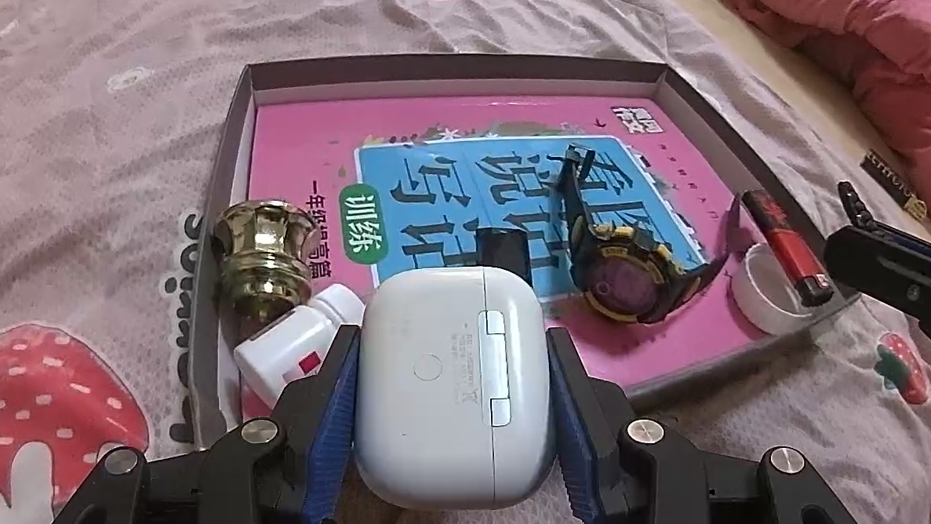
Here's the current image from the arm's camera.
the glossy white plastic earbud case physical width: 4.1 cm
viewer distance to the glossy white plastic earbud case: 9.5 cm
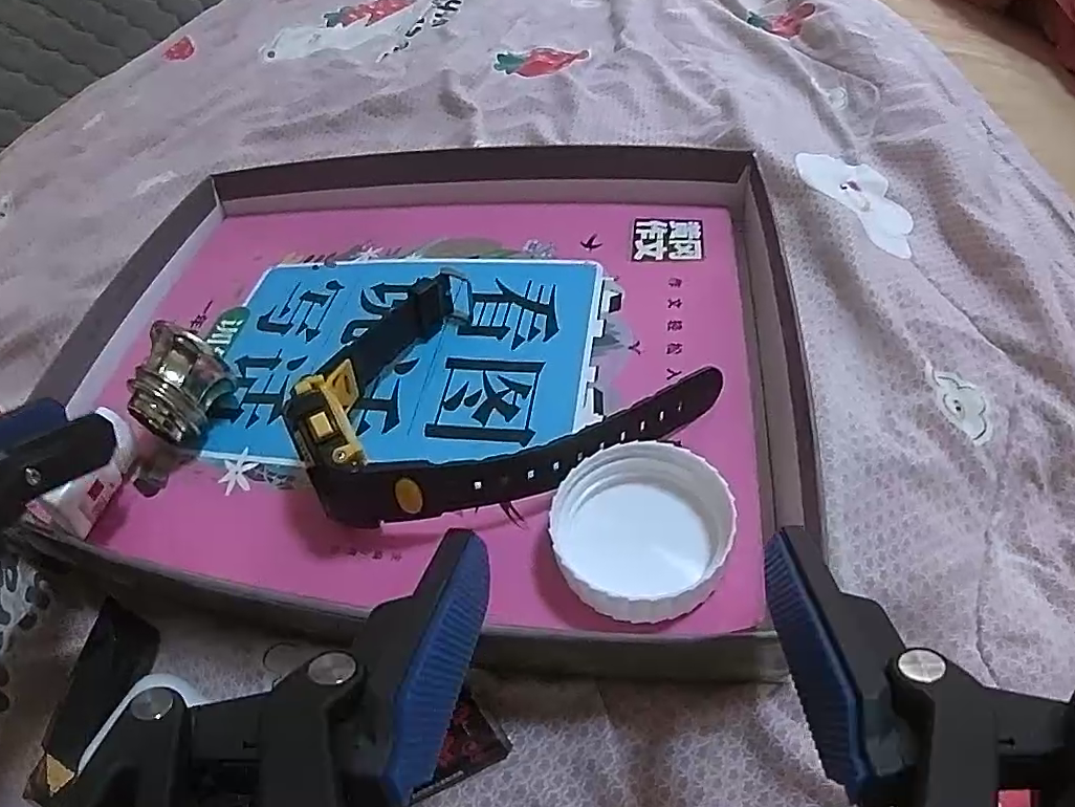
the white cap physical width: 5.1 cm
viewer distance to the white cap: 17.4 cm
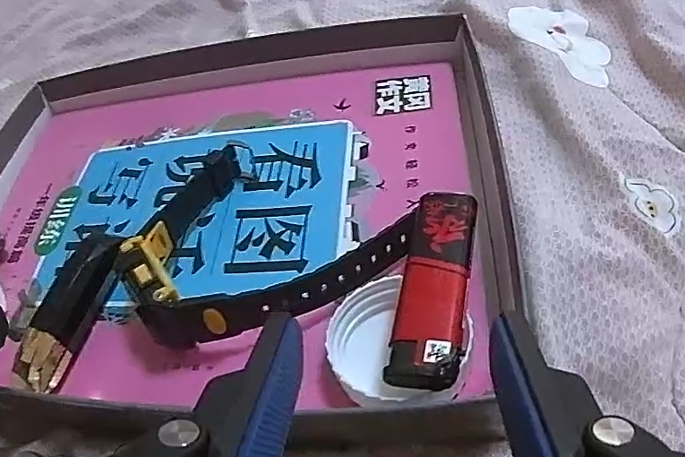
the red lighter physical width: 2.3 cm
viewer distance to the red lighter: 18.0 cm
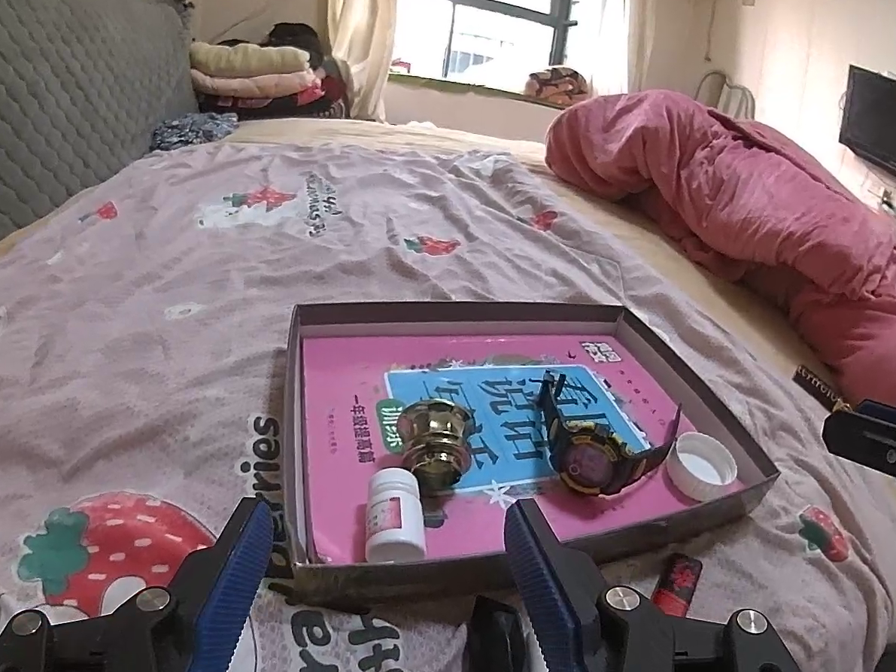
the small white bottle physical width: 2.6 cm
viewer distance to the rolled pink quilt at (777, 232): 47.7 cm
